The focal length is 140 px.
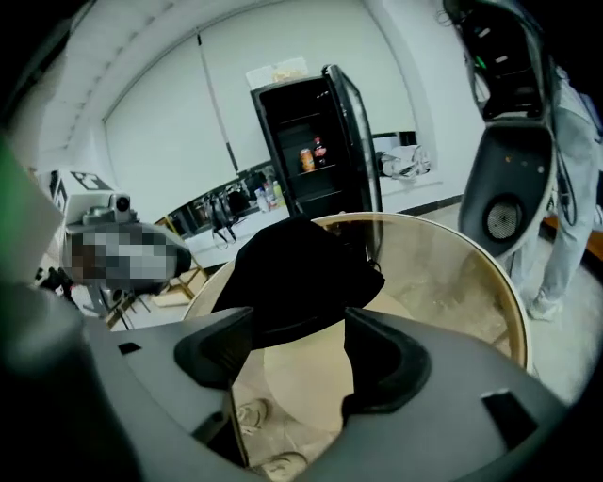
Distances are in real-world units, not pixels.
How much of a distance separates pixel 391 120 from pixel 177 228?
253.5cm

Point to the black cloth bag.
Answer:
(292,274)

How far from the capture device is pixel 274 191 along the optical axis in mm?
1190

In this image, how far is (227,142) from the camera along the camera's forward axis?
1034 mm

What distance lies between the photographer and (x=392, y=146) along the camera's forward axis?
130.7 centimetres

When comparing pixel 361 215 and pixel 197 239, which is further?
pixel 197 239

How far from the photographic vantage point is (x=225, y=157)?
108.7cm

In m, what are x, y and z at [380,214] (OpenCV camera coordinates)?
(0.244, -0.066, 0.388)

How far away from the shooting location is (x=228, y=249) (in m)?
1.238

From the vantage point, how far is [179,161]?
105.4 cm

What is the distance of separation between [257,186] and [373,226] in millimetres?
1163

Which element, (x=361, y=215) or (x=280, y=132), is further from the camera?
(x=280, y=132)

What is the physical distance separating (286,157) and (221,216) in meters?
0.776

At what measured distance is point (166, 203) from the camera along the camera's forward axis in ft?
3.957

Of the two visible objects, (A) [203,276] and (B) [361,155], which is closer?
(B) [361,155]

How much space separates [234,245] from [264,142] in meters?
0.926

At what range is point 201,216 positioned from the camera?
1.469m

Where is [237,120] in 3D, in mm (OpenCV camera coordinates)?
(-505, -977, 961)
